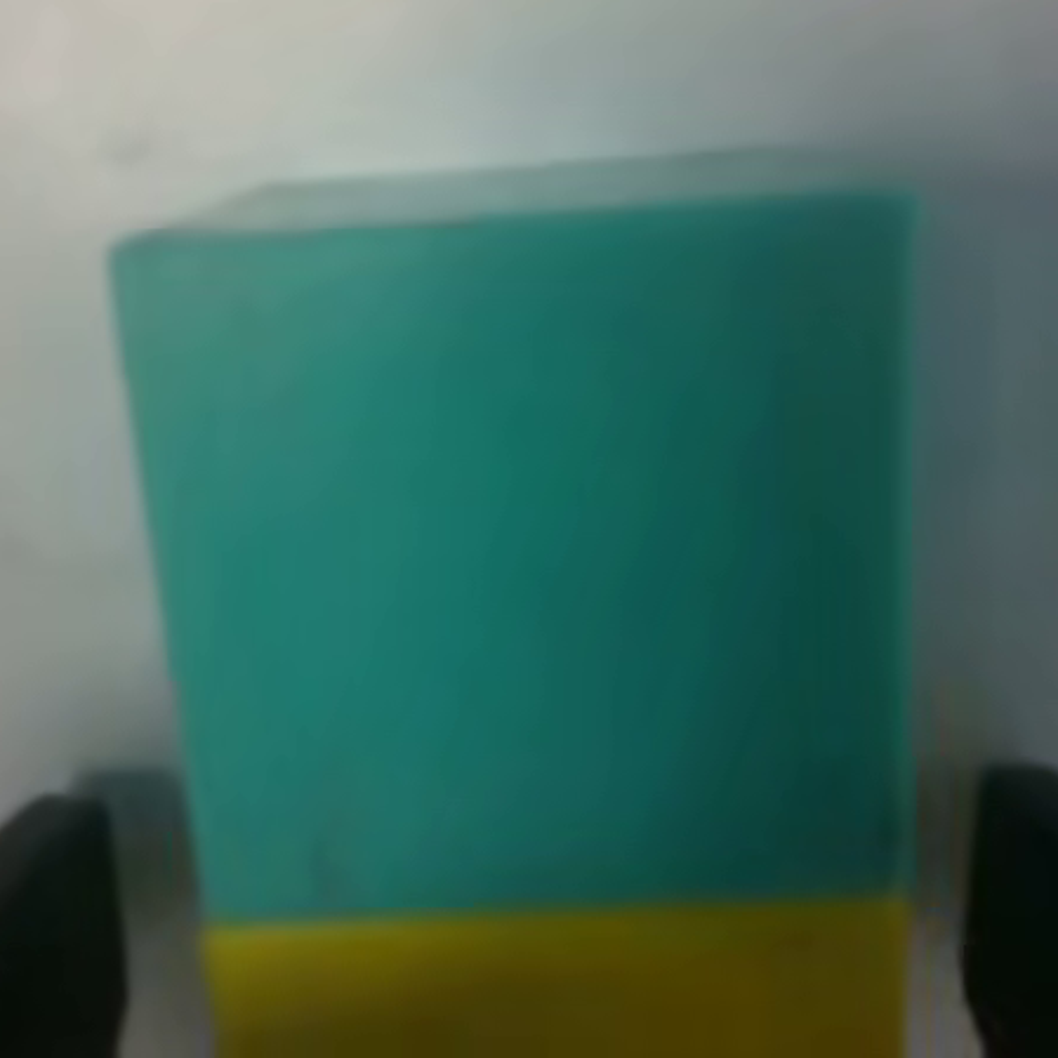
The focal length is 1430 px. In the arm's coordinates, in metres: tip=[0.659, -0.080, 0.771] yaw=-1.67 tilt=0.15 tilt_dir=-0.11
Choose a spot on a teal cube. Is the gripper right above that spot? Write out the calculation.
Teal cube: pixel (536, 552)
Where the gripper would land: (508, 851)
Offset right in the picture ≈ 0.000 m
Offset up in the picture ≈ 0.033 m
Picture right, in the arm's axes = (cos(yaw), sin(yaw)) = (cos(-1.67), sin(-1.67)) = (-0.099, -0.995)
Picture up, in the arm's axes = (-sin(yaw), cos(yaw)) = (0.995, -0.099)
Move = offset right * picture right + offset up * picture up = 0.000 * (-0.099, -0.995) + 0.033 * (0.995, -0.099) = (0.033, -0.003) m
Target = tip + move = (0.659, -0.080) + (0.033, -0.003) = (0.692, -0.083) m
Length of the move = sqrt(0.033^2 + (-0.003)^2) = 0.033 m
Lined up (within 0.02 m)? 0.033 >= 0.02, so no
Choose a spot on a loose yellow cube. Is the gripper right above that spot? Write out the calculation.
Loose yellow cube: pixel (554, 988)
Where the gripper would land: (508, 851)
Offset right in the picture ≈ 0.002 m
Offset up in the picture ≈ 0.002 m
Picture right, in the arm's axes = (cos(yaw), sin(yaw)) = (cos(-1.67), sin(-1.67)) = (-0.099, -0.995)
Picture up, in the arm's axes = (-sin(yaw), cos(yaw)) = (0.995, -0.099)
Move = offset right * picture right + offset up * picture up = 0.002 * (-0.099, -0.995) + 0.002 * (0.995, -0.099) = (0.002, -0.002) m
Target = tip + move = (0.659, -0.080) + (0.002, -0.002) = (0.661, -0.082) m
Length of the move = sqrt(0.002^2 + (-0.002)^2) = 0.003 m
Lined up (within 0.02 m)? 0.003 < 0.02, so yes
